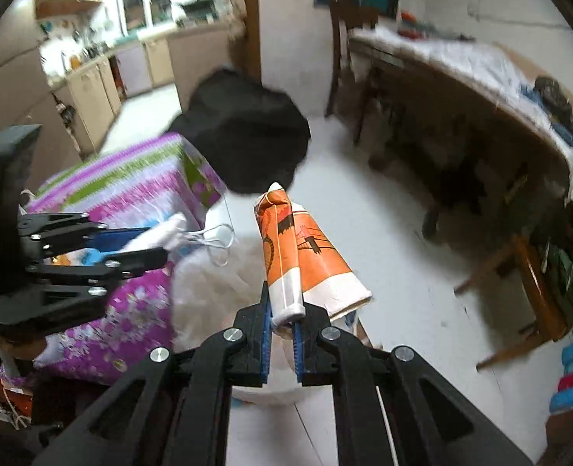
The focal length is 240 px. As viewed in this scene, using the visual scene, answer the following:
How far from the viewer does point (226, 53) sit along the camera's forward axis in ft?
4.13

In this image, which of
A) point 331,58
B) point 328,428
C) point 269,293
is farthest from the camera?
point 331,58

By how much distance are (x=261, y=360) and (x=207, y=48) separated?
179.4 cm

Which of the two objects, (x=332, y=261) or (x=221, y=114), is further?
(x=221, y=114)

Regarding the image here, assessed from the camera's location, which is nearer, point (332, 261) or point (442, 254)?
point (332, 261)

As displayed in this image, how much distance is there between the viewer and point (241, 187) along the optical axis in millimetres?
1094

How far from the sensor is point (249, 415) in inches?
21.31

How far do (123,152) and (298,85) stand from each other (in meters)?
1.32

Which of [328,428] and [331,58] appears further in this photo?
[331,58]

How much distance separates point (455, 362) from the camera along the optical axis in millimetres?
611

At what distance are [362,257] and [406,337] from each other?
0.36 metres

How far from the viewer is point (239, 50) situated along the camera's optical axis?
4.052 ft

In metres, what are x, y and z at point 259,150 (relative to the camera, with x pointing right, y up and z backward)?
(-0.137, 0.417, -1.140)

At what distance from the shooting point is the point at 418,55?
16.74 inches

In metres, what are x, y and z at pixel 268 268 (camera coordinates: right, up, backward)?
(-0.008, -0.017, -0.111)

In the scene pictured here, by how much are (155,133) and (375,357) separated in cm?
204.3

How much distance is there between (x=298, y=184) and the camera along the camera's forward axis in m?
1.15

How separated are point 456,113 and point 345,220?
2.132ft

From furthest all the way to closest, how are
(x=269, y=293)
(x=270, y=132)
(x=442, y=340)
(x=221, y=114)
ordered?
(x=270, y=132) → (x=221, y=114) → (x=442, y=340) → (x=269, y=293)

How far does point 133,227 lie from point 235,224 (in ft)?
2.16

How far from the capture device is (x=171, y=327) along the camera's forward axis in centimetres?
24.6

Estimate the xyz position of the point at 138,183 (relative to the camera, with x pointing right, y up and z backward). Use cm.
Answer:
(-29.3, 9.8, -39.3)

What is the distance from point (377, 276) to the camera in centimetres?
85.0
